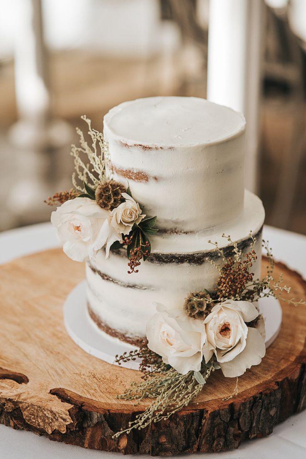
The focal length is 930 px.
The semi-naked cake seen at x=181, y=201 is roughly 0.174 metres across.
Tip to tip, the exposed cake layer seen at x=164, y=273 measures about 0.225 metres.
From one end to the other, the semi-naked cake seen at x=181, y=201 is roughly 0.282 metres.
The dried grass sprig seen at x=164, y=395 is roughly 0.047 metres across.
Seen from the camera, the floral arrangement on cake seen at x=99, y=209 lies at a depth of 1.024 metres.
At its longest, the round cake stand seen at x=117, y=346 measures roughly 0.261 metres.
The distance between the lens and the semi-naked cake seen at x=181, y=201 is 1.026 metres.
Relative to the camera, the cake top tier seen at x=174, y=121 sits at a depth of 1.039 metres.
